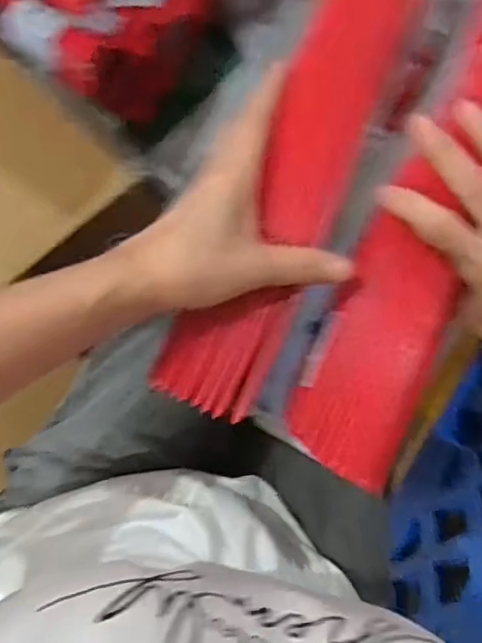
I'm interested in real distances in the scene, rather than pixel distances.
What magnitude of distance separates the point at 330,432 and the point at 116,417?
18.0cm

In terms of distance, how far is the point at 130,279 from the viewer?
1.019ft

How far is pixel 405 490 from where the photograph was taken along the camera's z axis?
863 millimetres

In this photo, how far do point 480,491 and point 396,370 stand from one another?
0.47m

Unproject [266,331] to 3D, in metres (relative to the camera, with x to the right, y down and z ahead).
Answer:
(0.016, 0.007, 0.356)

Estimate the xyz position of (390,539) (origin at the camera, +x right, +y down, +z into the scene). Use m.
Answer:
(0.225, 0.328, 0.827)

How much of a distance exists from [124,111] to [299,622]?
667mm

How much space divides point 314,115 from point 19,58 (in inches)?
16.91

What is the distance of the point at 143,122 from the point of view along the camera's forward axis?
0.77 metres

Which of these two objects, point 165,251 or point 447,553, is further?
point 447,553

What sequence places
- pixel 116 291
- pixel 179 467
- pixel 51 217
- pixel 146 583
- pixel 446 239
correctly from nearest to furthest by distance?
pixel 146 583
pixel 116 291
pixel 446 239
pixel 179 467
pixel 51 217

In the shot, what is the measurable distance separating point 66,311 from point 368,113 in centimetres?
21.4

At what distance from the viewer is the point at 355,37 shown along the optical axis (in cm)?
35.2

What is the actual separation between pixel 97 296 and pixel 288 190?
130mm

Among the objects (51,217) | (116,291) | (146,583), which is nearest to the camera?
(146,583)

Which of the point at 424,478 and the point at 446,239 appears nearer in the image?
the point at 446,239

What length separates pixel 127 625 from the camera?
0.593 feet

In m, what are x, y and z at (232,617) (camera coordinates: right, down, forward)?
(-0.003, 0.112, 0.206)

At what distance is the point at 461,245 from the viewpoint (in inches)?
13.53

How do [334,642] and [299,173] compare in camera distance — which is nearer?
[334,642]

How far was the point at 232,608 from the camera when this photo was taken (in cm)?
21.0

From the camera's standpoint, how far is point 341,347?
371 millimetres

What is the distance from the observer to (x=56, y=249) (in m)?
0.55
